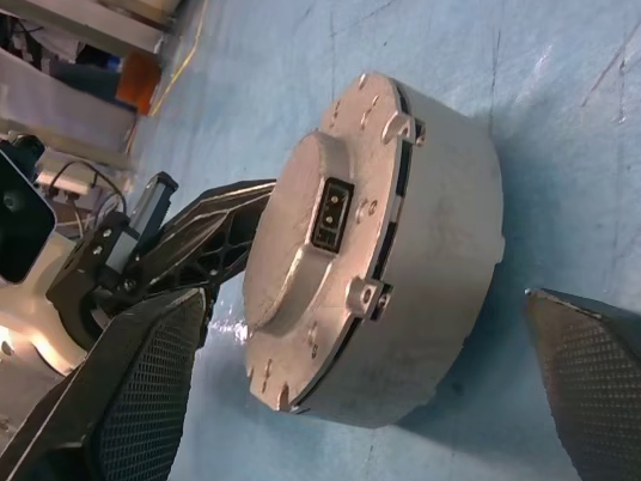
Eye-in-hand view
Q1. Is the housing near column 434, row 274 nearer to the camera than the spot at column 182, row 267, or the other way round?
A1. housing near column 434, row 274

Q2. Please report the distance between the lens and the spot at column 414, row 73. (in mm)
A2. 181

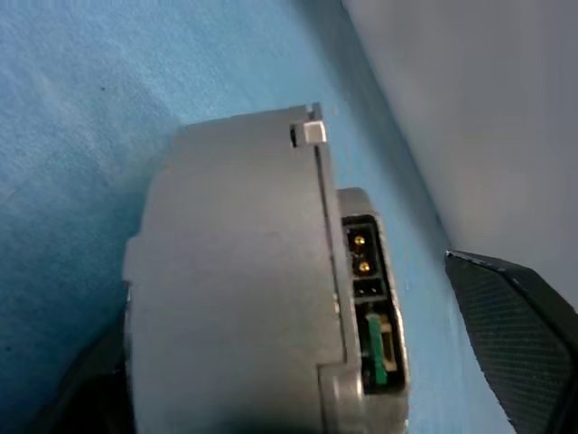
Q3. Is the spot at column 79, row 148 nearer to the camera than the round silver-grey metal motor housing near column 245, row 289, or the other way round?
A3. round silver-grey metal motor housing near column 245, row 289

Q4. Please report the distance between the lens and the connector socket near column 366, row 262. (in mm)
A4. 75

